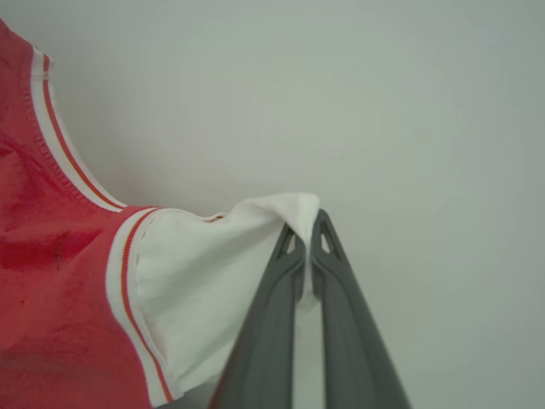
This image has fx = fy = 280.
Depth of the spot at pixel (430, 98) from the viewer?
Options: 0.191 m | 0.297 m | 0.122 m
0.191 m

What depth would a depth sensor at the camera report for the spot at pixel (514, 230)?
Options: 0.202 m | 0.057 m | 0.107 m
0.202 m

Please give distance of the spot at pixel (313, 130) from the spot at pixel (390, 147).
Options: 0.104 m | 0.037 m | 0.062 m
0.062 m

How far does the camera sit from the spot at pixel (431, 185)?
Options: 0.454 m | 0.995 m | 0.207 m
0.207 m

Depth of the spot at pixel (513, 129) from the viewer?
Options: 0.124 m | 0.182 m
0.182 m

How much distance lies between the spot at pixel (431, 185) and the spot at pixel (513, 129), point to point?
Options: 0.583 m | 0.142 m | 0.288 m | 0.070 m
0.070 m

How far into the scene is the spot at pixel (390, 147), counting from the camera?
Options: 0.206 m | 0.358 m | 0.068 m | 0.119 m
0.206 m

